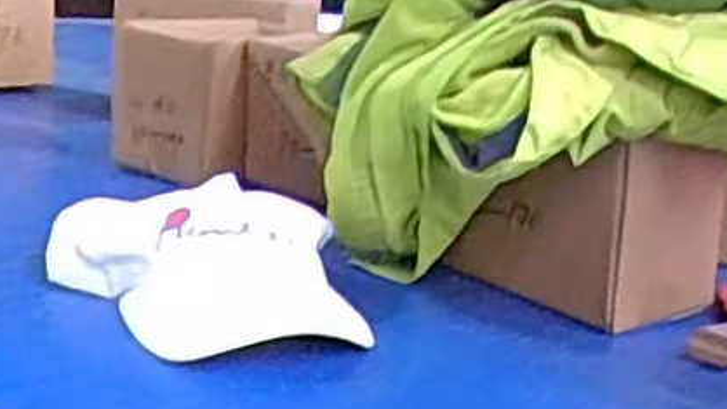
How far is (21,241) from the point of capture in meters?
0.831

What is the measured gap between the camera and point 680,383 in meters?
0.669

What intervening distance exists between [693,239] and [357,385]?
273mm

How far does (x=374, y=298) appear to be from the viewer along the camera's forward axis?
2.534 ft

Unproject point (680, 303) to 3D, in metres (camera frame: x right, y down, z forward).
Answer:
(0.219, 0.069, 0.767)

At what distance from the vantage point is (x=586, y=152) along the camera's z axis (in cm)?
69.4

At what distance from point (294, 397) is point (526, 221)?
252 mm

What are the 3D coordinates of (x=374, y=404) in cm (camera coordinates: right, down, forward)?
(0.6, 10.7, 60.9)

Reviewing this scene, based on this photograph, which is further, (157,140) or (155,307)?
(157,140)

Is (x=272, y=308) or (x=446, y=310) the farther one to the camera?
(x=446, y=310)

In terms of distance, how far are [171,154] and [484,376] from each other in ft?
1.581

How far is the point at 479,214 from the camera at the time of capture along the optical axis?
0.825 meters

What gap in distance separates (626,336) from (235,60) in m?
0.469

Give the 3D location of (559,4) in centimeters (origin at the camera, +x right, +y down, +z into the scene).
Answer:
(11.9, -12.2, 68.1)

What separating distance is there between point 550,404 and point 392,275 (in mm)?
231

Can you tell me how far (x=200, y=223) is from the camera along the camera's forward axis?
0.725 metres

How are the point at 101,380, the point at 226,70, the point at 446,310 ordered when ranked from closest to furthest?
the point at 101,380
the point at 446,310
the point at 226,70

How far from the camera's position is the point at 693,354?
2.331 feet

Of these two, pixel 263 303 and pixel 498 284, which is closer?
pixel 263 303

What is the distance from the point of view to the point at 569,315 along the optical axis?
0.772 meters

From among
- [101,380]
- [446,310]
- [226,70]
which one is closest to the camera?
[101,380]

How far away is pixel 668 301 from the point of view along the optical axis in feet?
2.479

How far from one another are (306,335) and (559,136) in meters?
0.191
